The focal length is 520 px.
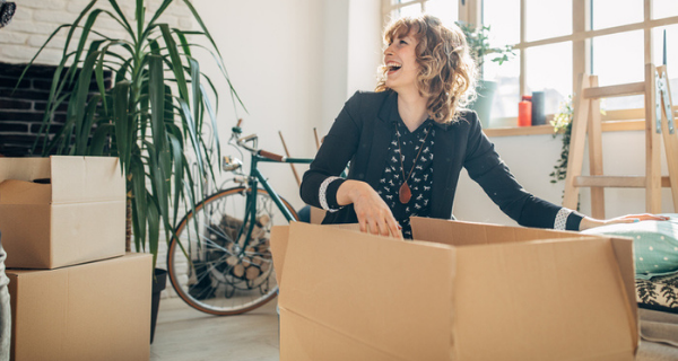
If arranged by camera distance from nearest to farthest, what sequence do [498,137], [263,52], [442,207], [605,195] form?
[442,207], [605,195], [498,137], [263,52]

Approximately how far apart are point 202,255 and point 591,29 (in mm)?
2386

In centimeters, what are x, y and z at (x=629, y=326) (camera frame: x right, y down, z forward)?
(30, 15, 54)

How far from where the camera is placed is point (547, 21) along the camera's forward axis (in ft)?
8.99

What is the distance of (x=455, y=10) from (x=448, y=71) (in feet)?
5.95

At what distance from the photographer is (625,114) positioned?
2.43 meters

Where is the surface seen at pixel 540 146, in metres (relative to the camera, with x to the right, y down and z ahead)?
(1.00, -0.17, 2.57)

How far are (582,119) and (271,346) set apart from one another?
5.28ft

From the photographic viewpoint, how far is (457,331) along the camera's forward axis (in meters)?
0.46

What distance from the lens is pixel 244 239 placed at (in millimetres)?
2816

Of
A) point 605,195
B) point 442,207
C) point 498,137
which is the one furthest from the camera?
point 498,137

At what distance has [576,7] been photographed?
259 centimetres

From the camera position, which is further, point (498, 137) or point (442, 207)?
point (498, 137)

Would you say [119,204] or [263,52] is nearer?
[119,204]

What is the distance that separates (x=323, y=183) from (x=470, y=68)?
0.78 m

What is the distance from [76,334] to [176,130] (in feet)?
2.57

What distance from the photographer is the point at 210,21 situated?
10.3 feet

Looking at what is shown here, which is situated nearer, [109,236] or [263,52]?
[109,236]

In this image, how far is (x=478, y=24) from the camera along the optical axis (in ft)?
9.96

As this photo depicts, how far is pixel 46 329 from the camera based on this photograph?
1357 millimetres

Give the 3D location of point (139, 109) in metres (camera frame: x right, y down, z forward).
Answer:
(-0.72, -0.25, 1.87)

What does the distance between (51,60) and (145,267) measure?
148 cm

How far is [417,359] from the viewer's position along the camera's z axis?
1.58 feet
